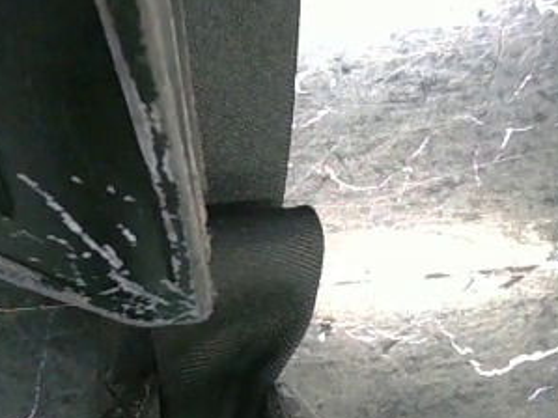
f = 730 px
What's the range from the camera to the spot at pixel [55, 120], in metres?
0.072 m
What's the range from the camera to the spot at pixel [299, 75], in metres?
0.147 m
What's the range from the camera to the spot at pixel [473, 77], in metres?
0.153 m
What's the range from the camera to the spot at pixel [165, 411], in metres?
0.144 m
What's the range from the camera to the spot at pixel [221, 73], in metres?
0.140 m
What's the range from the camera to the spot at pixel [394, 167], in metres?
0.154 m
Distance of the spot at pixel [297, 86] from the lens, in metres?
0.147 m
